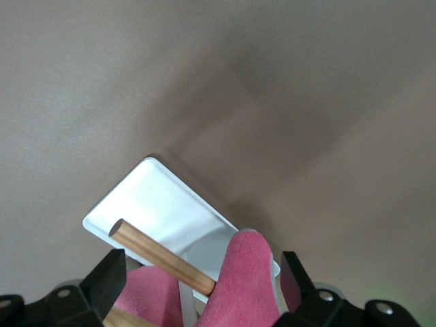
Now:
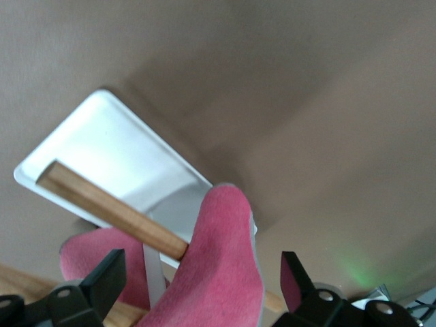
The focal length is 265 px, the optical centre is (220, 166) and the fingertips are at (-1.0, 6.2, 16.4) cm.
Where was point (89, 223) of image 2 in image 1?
[135, 261]
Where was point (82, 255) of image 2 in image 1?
[131, 289]
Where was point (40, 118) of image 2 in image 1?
[104, 180]
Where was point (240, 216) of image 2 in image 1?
[260, 258]
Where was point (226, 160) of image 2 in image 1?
[249, 207]
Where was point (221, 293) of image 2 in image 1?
[243, 326]
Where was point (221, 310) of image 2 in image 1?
out of view
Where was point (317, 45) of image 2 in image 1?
[322, 112]
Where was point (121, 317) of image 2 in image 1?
out of view
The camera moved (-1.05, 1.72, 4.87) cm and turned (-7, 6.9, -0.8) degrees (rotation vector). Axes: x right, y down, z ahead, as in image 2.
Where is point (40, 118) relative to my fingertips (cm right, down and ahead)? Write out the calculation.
Same point in image 1: (104, 180)
Lens distortion: small
Without the rotation = (104, 180) rotated by (7, -6.9, 0.8) degrees = (63, 145)
Parallax in y = 145 - 118 = 27 px
Pixels from centre = 145 - 166 = -21 px
Depth = (focal length * move down - pixels from centre * move ahead) / parallax = (265 * 1.72 - (-21) * 4.87) / 27 = (455.8 - (-102.27)) / 27 = 558.07 / 27 = 20.7 cm
Right of the camera = (x - centre x) * depth / focal length = (40 - 220) * 20.7 / 265 = -14.1 cm
Down from the camera = (y - centre y) * depth / focal length = (118 - 166) * 20.7 / 265 = -3.7 cm
From the fingertips = (right, down, depth) - fingertips = (-14.1, -3.7, 20.7) - (-1.0, 6.2, 16.4) = (-13.1, -9.9, 4.3) cm
If I closed now, would that point be between the fingertips? no
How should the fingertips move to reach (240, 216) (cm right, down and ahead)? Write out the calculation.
Same point in image 1: (260, 258)
Lens distortion: small
Without the rotation = (260, 258) rotated by (7, -6.9, 0.8) degrees = (226, 223)
Parallax in x = 226 - 240 = -14 px
Pixels from centre = 226 - 220 = 6 px
Depth = (focal length * move right - pixels from centre * move ahead) / parallax = (265 * (-1.05) - 6 * 4.87) / (-14) = (-278.25 - 29.22) / (-14) = -307.47 / (-14) = 22.0 cm
Right of the camera = (x - centre x) * depth / focal length = (240 - 220) * 22.0 / 265 = 1.7 cm
Down from the camera = (y - centre y) * depth / focal length = (216 - 166) * 22.0 / 265 = 4.2 cm
From the fingertips = (right, down, depth) - fingertips = (1.7, 4.2, 22.0) - (-1.0, 6.2, 16.4) = (2.7, -2.0, 5.6) cm
If I closed now, would that point be between the fingertips? no
